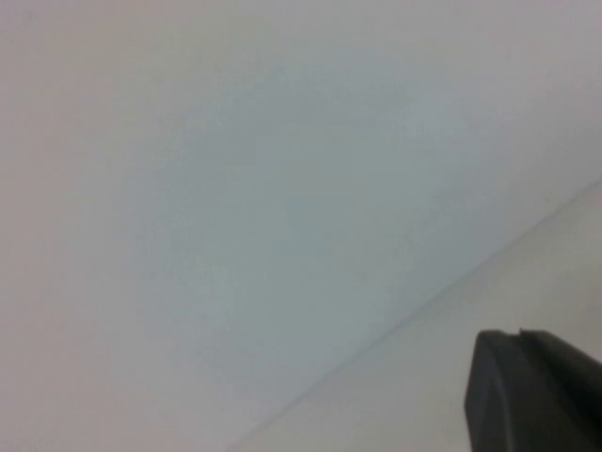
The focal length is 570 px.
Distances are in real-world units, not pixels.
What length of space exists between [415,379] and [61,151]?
0.371 m

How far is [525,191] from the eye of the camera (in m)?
0.583

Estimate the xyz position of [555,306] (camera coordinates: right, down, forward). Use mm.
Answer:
(231, 69, 528)

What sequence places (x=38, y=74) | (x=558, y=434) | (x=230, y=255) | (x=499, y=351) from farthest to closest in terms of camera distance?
(x=230, y=255), (x=38, y=74), (x=499, y=351), (x=558, y=434)

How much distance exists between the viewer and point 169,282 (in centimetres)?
48.1

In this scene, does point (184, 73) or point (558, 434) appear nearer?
point (558, 434)

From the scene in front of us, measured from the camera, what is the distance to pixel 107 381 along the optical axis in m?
0.498

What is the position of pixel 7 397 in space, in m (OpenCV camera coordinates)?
(-0.241, 0.135, 0.469)

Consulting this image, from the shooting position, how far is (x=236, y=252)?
0.493 m

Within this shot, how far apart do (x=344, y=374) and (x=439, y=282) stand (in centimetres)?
13.9

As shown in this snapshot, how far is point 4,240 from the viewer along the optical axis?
1.376 feet

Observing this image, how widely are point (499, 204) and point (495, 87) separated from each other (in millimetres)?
121

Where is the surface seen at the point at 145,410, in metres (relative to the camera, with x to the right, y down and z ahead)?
(-0.144, 0.163, 0.526)

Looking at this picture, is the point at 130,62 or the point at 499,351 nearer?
the point at 499,351

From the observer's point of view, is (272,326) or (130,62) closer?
(130,62)

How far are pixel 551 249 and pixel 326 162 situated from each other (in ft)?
0.860

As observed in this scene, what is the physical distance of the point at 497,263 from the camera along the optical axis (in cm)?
61.1

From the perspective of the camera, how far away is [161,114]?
419mm

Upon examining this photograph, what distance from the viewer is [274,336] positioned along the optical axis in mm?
546

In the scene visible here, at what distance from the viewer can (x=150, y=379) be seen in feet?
1.686

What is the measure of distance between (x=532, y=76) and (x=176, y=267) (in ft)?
1.194

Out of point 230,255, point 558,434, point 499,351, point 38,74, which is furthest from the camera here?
point 230,255

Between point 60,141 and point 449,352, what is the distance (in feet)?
1.274
